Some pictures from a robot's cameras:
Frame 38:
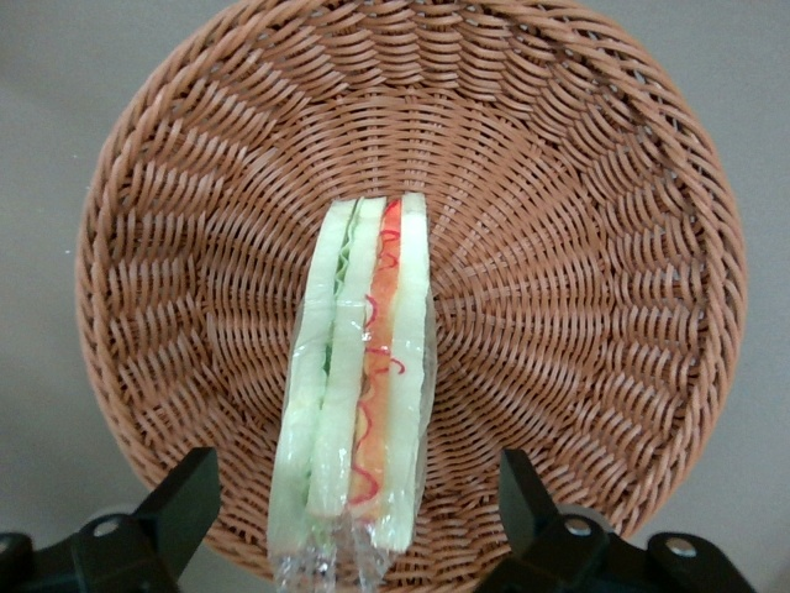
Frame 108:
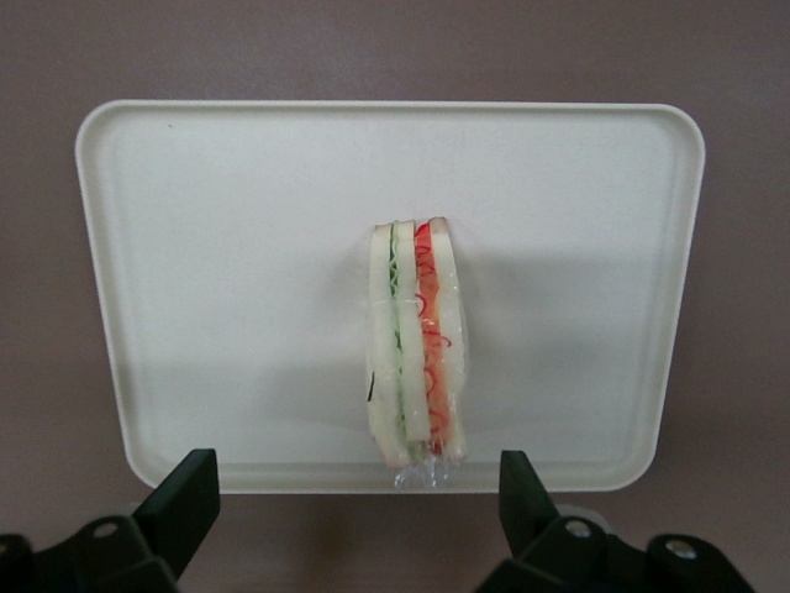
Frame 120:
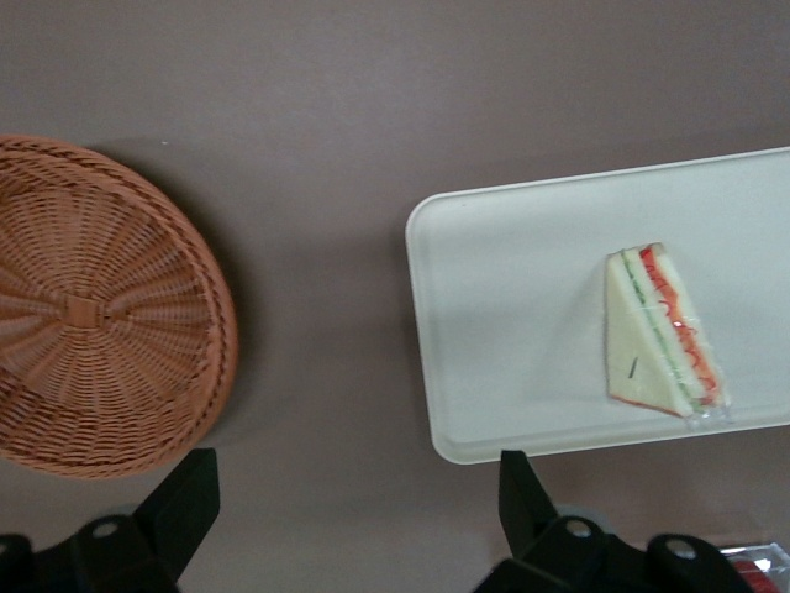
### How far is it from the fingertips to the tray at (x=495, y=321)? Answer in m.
0.299 m

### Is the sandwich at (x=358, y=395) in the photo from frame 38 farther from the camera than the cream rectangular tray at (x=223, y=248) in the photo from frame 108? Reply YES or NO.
NO

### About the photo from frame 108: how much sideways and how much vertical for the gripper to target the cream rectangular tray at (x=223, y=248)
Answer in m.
left 0.101 m and up 0.062 m

